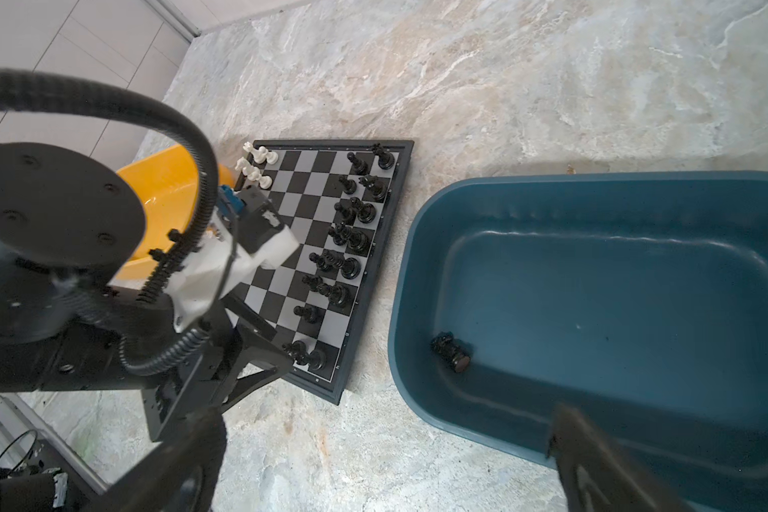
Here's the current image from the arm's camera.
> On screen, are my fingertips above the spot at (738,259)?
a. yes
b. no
b.
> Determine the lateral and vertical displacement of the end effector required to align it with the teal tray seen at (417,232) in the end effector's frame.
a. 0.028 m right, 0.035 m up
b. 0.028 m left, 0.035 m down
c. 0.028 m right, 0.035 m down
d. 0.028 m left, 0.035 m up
c.
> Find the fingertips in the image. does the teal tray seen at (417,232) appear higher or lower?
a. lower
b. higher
b.
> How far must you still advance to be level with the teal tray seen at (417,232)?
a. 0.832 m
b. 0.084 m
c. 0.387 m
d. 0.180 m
d.
